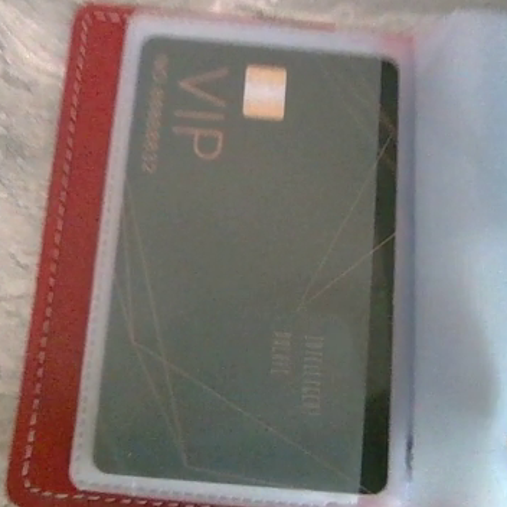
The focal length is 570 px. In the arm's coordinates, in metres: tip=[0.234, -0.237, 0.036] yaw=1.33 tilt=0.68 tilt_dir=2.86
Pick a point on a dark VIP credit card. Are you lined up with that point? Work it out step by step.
Dark VIP credit card: pixel (248, 357)
Going straight down, the gripper lands at: (227, 413)
Offset right in the picture ~ 0.004 m
Offset up in the picture ~ 0.009 m
Picture right, in the arm's axes = (cos(yaw), sin(yaw)) = (cos(1.33), sin(1.33)) = (0.238, 0.971)
Picture up, in the arm's axes = (-sin(yaw), cos(yaw)) = (-0.971, 0.238)
Move = offset right * picture right + offset up * picture up = 0.004 * (0.238, 0.971) + 0.009 * (-0.971, 0.238) = (-0.008, 0.006) m
New position = tip + move = (0.234, -0.237) + (-0.008, 0.006) = (0.226, -0.231) m
Length of the move = sqrt((-0.008)**2 + 0.006**2) = 0.010 m
Lined up (within 0.02 m)? 0.010 < 0.02, so yes
